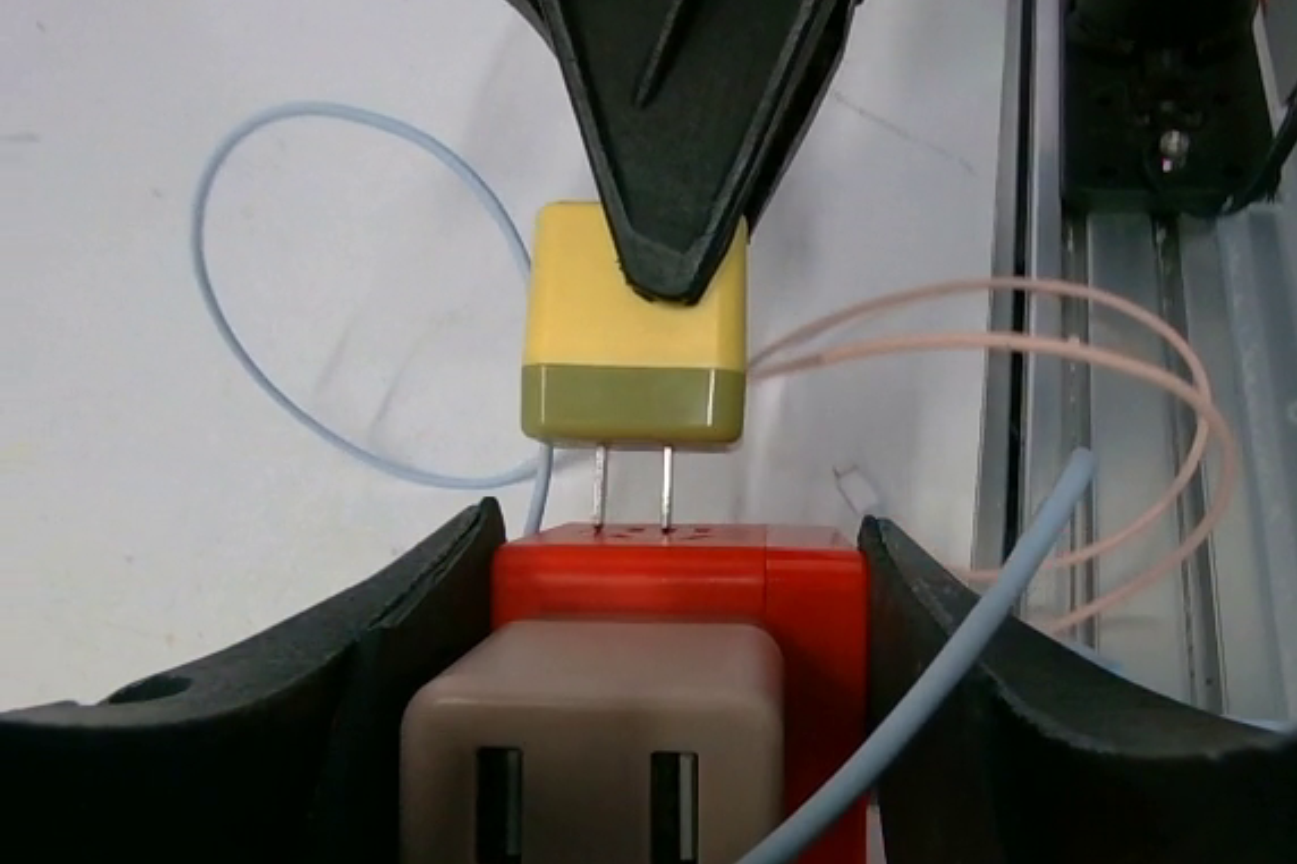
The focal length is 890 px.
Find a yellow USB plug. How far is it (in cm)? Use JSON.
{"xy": [622, 368], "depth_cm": 16.0}
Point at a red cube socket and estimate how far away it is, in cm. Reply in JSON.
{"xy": [794, 581], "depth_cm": 13.3}
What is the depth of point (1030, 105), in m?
0.358
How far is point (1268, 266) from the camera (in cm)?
28.6
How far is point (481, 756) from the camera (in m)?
0.091
